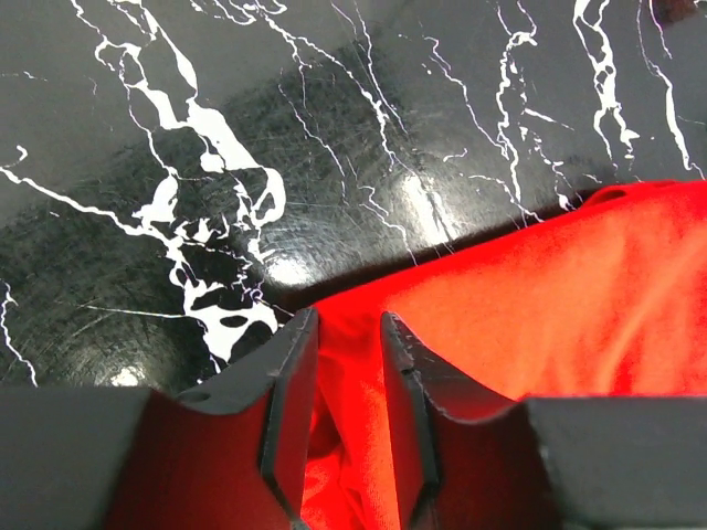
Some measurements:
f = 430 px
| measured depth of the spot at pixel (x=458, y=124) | 0.192 m |
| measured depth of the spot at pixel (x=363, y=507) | 0.166 m |
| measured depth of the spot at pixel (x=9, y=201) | 0.136 m |
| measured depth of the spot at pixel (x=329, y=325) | 0.164 m |
